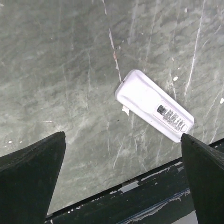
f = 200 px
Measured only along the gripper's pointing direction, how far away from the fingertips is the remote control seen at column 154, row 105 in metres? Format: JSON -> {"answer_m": 0.099}
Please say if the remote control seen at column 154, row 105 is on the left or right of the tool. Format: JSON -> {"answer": "right"}
